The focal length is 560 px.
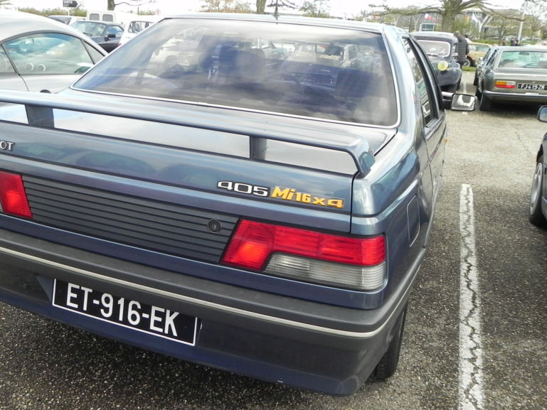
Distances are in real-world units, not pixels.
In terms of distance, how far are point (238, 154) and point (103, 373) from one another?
4.21 ft

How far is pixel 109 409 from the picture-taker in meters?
2.25

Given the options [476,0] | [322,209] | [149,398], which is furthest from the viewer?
[476,0]

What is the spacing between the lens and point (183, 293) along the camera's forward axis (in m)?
1.84

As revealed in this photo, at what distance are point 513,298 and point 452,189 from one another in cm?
278

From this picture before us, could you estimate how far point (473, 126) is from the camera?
11.1 m

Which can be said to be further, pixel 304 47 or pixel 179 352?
pixel 304 47

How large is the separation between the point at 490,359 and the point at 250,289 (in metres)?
1.70

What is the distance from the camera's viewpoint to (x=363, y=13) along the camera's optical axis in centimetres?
4505

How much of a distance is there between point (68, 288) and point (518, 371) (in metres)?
2.19

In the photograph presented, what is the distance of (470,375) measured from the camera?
2.77 m

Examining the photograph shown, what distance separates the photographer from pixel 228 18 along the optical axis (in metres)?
3.04

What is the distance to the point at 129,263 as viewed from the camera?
6.29ft

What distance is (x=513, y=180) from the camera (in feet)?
22.5

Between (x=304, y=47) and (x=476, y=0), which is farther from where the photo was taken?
(x=476, y=0)

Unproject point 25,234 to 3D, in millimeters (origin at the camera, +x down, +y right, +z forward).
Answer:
(110, -935, 2050)

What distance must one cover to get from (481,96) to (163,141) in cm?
1359

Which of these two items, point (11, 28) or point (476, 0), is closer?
point (11, 28)

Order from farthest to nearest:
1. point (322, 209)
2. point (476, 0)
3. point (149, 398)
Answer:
1. point (476, 0)
2. point (149, 398)
3. point (322, 209)

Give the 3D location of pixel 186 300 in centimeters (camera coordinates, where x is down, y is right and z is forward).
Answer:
(32, -29, 184)

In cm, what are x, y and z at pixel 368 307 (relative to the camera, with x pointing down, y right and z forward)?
(33, 30, 181)

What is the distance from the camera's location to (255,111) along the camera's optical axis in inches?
96.0

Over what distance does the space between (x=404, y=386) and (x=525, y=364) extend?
28.7 inches
